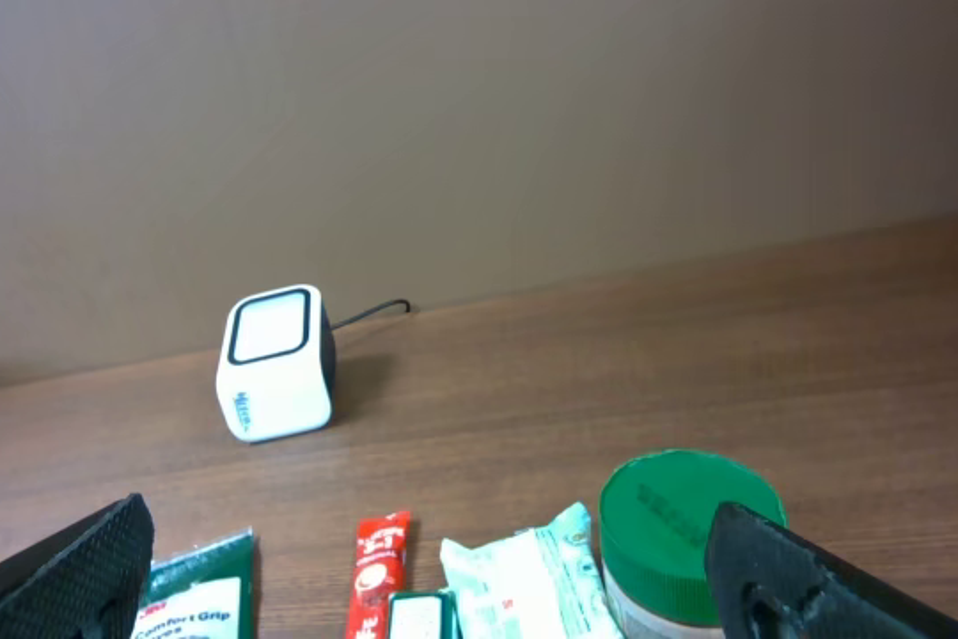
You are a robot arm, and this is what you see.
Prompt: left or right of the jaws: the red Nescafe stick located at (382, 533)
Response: left

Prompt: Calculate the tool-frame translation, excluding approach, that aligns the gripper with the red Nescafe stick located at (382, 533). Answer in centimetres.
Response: 2.9 centimetres to the left, then 18.5 centimetres down

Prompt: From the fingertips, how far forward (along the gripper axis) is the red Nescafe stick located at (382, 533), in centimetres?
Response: 18.4 centimetres

